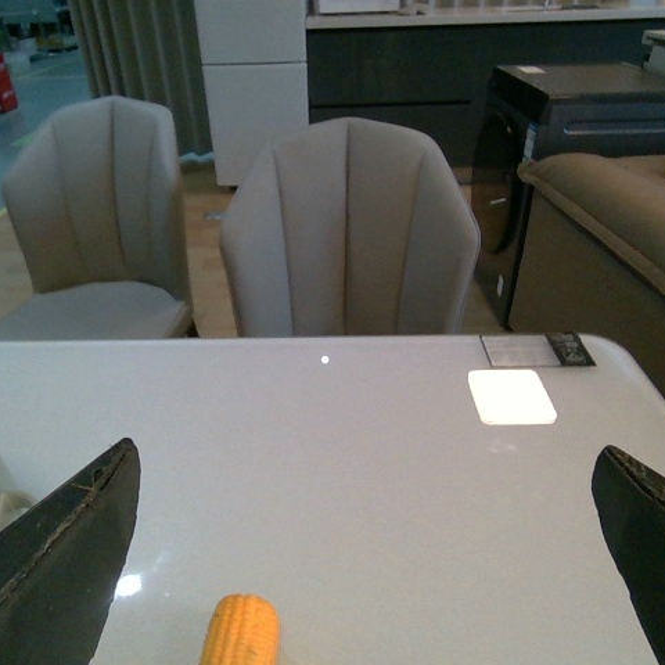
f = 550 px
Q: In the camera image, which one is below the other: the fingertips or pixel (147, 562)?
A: Pixel (147, 562).
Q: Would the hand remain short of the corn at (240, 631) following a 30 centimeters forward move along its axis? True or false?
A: False.
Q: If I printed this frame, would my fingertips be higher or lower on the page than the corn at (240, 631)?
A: Higher.
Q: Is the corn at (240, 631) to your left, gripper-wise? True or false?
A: True.
